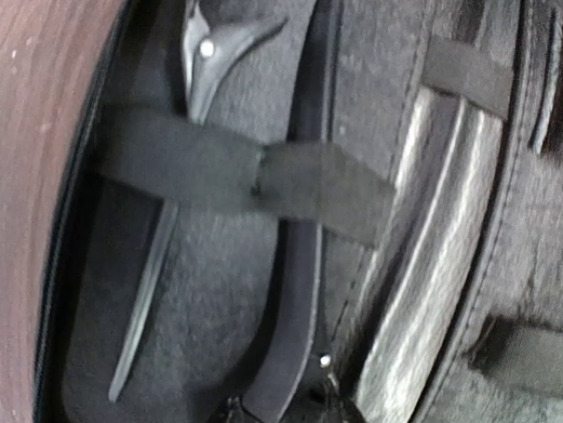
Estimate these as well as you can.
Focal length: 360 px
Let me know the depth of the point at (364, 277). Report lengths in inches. about 3.8 in
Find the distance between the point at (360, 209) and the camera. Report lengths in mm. about 86 mm
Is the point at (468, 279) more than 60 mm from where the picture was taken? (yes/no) yes
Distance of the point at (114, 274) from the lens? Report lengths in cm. about 8.9 cm
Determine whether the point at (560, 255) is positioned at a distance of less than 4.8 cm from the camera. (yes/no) no
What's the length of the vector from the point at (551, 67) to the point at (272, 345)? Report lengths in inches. about 4.8 in
